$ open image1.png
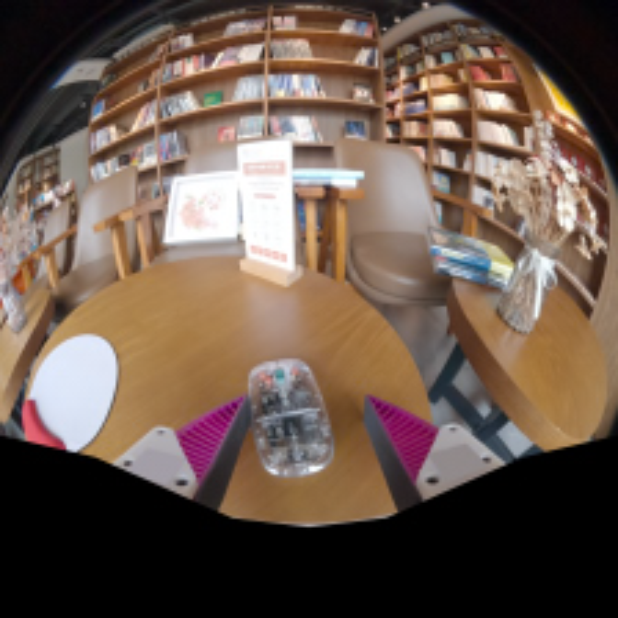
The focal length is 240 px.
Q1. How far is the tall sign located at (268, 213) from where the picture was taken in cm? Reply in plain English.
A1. That's 33.8cm.

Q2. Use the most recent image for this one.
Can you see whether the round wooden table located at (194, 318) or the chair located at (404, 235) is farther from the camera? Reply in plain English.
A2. The chair is the farther one.

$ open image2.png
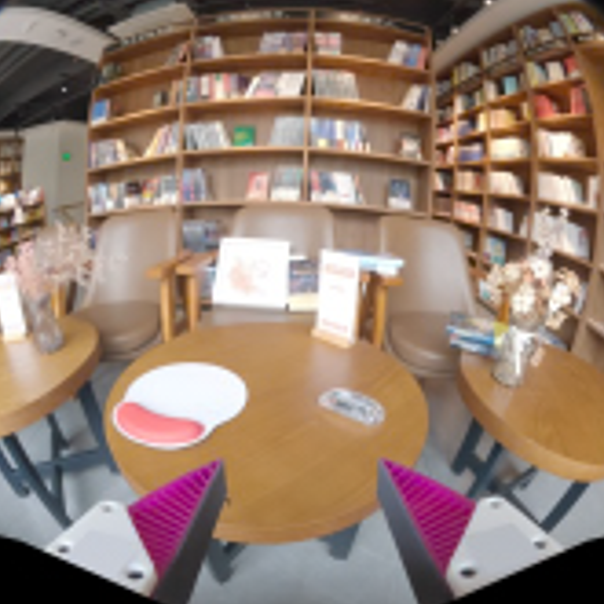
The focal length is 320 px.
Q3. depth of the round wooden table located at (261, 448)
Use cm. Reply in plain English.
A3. 43.5cm, roughly.

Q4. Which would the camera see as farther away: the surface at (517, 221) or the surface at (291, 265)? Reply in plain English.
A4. The surface at (517, 221) lies farther out.

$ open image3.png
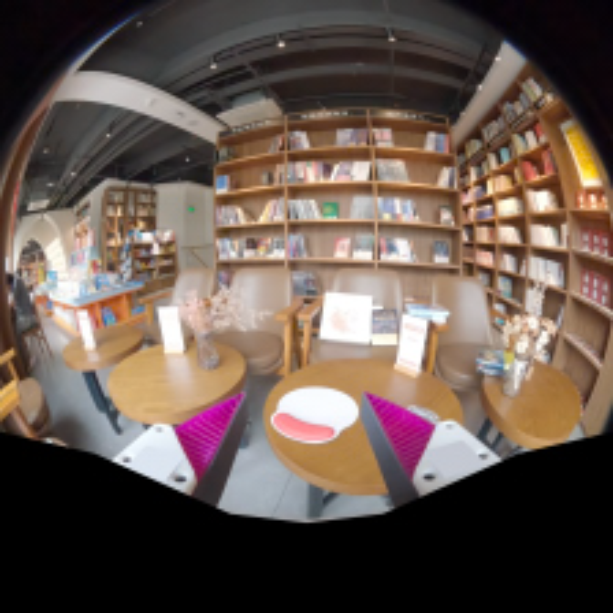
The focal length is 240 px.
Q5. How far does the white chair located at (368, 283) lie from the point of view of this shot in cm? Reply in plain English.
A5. It's 148.7cm away.

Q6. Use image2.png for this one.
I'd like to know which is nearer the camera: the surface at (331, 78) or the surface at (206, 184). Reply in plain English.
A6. The surface at (331, 78) is closer.

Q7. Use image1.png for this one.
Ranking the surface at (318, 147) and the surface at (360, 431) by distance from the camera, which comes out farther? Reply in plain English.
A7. The surface at (318, 147) is more distant.

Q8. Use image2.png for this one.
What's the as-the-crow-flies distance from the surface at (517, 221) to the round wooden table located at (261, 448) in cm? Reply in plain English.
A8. Roughly 317.5cm in a straight line.

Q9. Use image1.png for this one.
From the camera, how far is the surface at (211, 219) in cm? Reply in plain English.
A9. It's roughly 82.0cm from the lens.

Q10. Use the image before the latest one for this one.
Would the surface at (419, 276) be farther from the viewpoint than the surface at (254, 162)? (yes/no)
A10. no

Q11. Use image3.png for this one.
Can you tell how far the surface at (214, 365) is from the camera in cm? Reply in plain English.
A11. Maybe 86.5cm.

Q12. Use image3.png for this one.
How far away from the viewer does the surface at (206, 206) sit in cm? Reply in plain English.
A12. The camera is 568.1cm from the surface at (206, 206).

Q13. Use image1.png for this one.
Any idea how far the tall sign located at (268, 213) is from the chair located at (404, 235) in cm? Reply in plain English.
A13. Best guess: 74.8cm.

